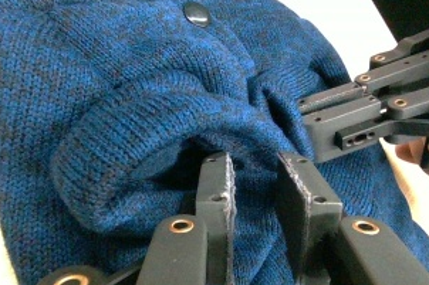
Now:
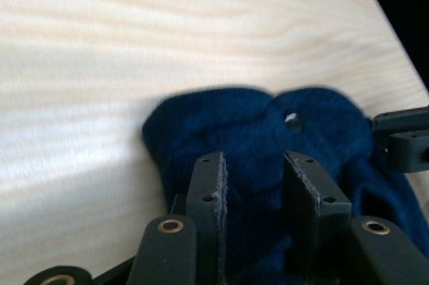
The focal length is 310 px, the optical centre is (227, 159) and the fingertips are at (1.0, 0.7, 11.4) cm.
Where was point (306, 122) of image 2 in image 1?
[214, 19]
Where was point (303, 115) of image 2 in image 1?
[212, 12]
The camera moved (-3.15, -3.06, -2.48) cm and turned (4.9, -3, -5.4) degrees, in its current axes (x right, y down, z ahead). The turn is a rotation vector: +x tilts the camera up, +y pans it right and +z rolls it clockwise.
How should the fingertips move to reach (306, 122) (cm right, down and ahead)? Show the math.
In image 1: (214, 19)
Lens distortion: small
Without the rotation = (214, 19) rotated by (-4.9, 3, 5.4) degrees = (242, 50)
Shift in y = 50 - 122 = -72 px
Pixels from centre = 50 - 159 = -109 px
Depth = (focal length * move down - pixels from centre * move ahead) / shift = (310 * (-3.06) - (-109) * (-2.48)) / (-72) = (-948.6 - 270.32) / (-72) = -1218.92 / (-72) = 16.9 cm
Right of the camera = (x - centre x) * depth / focal length = (306 - 227) * 16.9 / 310 = 4.3 cm
Down from the camera = (y - centre y) * depth / focal length = (122 - 159) * 16.9 / 310 = -2.0 cm
Offset = (right, down, depth) - fingertips = (4.3, -2.0, 16.9) - (1.0, 0.7, 11.4) = (3.3, -2.7, 5.5) cm
Between the fingers? no
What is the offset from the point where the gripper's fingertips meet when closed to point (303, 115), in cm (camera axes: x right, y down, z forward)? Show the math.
In image 1: (212, 12)
Lens distortion: small
Without the rotation = (212, 12) rotated by (-4.9, 3, 5.4) degrees = (241, 43)
Shift in y = 43 - 115 = -72 px
Pixels from centre = 43 - 159 = -116 px
Depth = (focal length * move down - pixels from centre * move ahead) / shift = (310 * (-3.06) - (-116) * (-2.48)) / (-72) = (-948.6 - 287.68) / (-72) = -1236.28 / (-72) = 17.2 cm
Right of the camera = (x - centre x) * depth / focal length = (303 - 227) * 17.2 / 310 = 4.2 cm
Down from the camera = (y - centre y) * depth / focal length = (115 - 159) * 17.2 / 310 = -2.4 cm
Offset = (right, down, depth) - fingertips = (4.2, -2.4, 17.2) - (1.0, 0.7, 11.4) = (3.2, -3.1, 5.8) cm
Between the fingers? no
